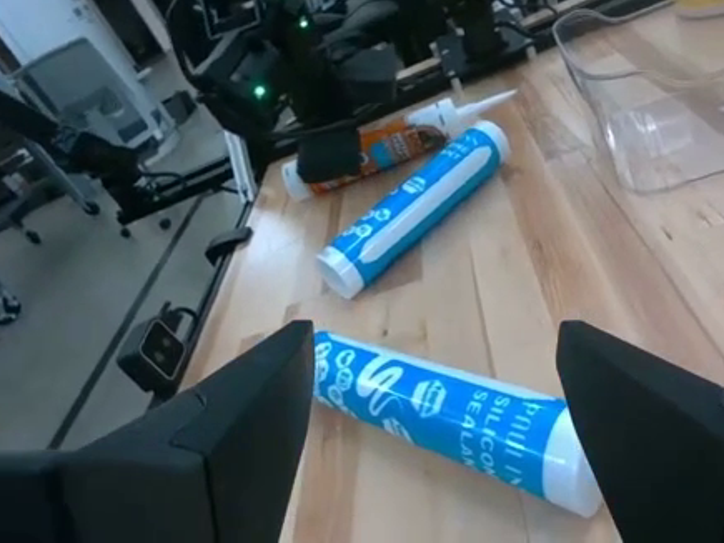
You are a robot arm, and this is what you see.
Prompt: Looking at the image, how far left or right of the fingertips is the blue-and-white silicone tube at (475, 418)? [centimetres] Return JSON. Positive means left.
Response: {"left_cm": -3.3}

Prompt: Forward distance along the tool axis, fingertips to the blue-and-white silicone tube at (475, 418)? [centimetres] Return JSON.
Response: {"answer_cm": 12.1}

